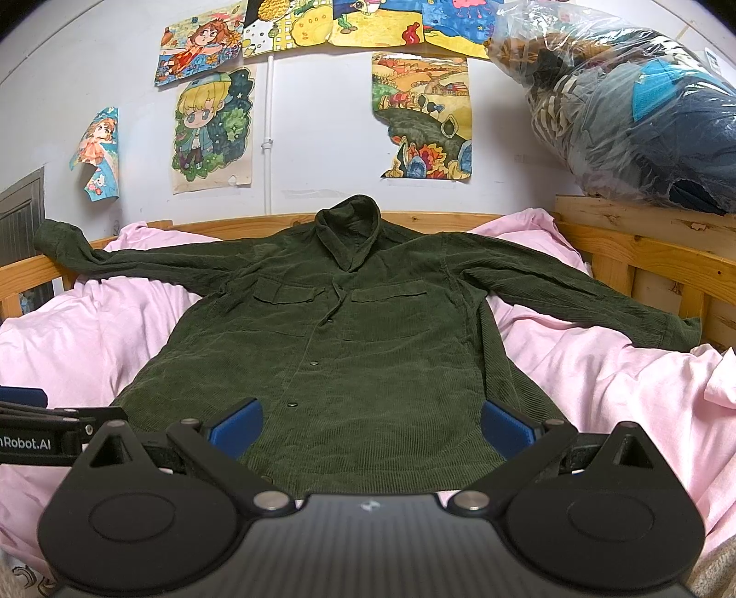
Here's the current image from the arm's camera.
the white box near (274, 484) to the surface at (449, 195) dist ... not visible
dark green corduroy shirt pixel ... (350, 349)
